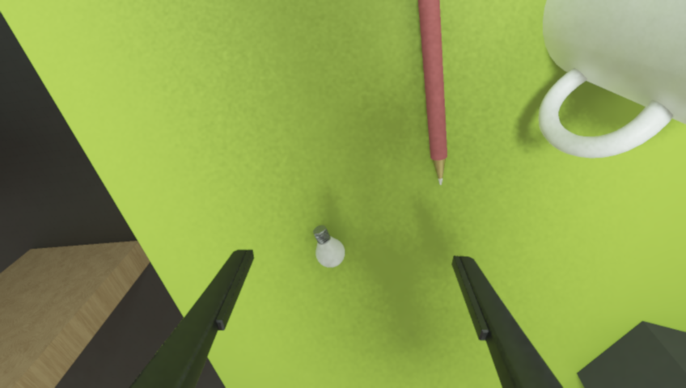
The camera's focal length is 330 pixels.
Tell me if pixel [171, 8] is further right than the fingers.
A. Yes
B. No
Answer: B
Tell me if the marker is further right than the fingers.
A. Yes
B. No
Answer: A
Tell me if the box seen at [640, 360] is further right than the fingers.
A. Yes
B. No
Answer: A
Tell me if the mug is further right than the fingers.
A. Yes
B. No
Answer: A
